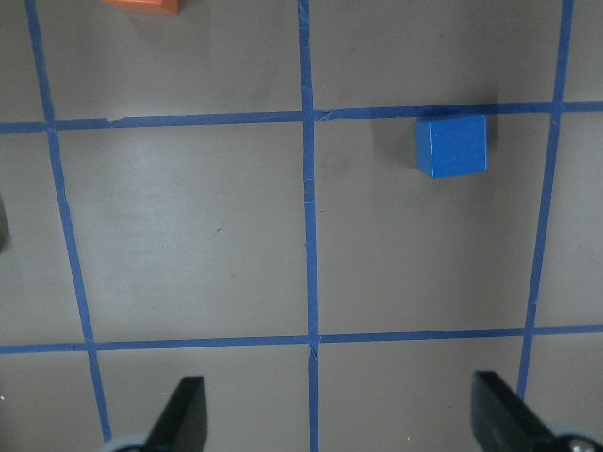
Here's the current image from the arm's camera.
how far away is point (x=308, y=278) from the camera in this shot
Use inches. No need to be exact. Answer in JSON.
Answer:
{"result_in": 18}
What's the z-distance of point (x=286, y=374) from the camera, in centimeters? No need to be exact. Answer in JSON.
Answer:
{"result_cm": 49}
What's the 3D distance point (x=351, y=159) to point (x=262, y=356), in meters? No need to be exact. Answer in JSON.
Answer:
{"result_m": 0.24}
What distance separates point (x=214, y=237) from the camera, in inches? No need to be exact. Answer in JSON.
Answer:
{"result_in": 18}
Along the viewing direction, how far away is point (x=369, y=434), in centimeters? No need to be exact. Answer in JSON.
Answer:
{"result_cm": 52}
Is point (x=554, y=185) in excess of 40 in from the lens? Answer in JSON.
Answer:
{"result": false}
